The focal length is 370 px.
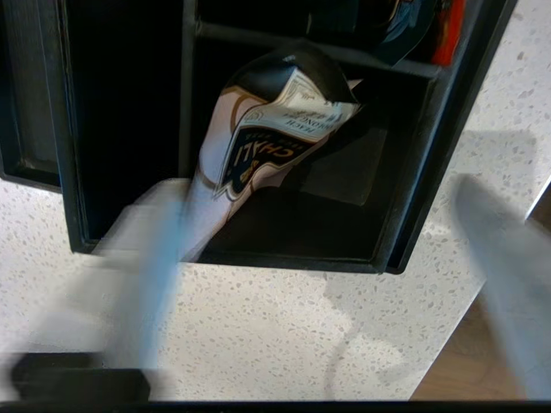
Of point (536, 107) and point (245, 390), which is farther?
point (245, 390)

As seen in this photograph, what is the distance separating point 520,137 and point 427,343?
0.15 m

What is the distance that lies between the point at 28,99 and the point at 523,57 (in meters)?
0.26

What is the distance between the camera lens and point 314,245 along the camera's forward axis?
0.16m

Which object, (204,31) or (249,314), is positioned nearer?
(204,31)

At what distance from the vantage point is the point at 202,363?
293 mm

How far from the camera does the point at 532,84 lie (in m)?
0.18

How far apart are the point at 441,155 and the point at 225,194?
115 millimetres

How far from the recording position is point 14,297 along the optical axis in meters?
0.29

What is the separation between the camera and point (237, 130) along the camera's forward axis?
12.2cm

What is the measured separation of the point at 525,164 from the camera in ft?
0.64

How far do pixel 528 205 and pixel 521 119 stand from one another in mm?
50

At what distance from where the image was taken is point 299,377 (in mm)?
288

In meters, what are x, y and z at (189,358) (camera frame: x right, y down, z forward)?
(-0.068, 0.119, 0.291)

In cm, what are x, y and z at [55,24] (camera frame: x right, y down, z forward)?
(-6.4, -5.2, 11.0)

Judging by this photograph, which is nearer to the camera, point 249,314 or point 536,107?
point 536,107

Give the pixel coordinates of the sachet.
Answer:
(257,148)

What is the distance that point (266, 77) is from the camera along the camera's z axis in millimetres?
112
